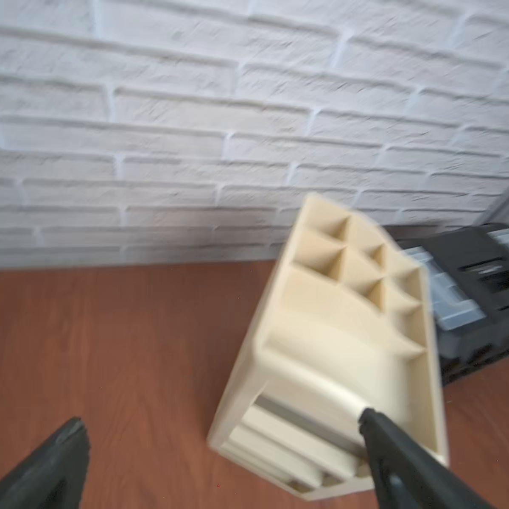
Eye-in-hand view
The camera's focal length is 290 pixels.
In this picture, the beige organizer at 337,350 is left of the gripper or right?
Right
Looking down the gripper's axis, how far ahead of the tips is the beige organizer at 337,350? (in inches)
5.7 in
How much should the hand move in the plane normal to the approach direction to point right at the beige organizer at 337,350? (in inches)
Right: 4.1 in / down: 4.2 in
